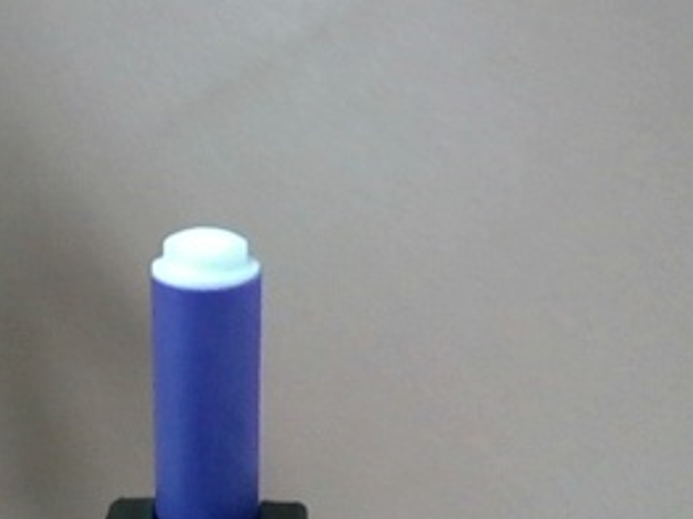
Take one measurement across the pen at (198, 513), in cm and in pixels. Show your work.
Actual span ≈ 1.5 cm
Opposite edges: (154, 513), (256, 513)
Span in the image = 256 - 154 = 102 px
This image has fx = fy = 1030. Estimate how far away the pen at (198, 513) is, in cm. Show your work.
Depth = focal length * actual span / span in the image = 1030 * 1.5 / 102 = 15.1 cm
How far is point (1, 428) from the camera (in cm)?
35.5
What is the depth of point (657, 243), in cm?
37.1
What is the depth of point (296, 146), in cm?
35.5
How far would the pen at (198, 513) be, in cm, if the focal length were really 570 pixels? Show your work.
Depth = focal length * actual span / span in the image = 570 * 1.5 / 102 = 8.4 cm
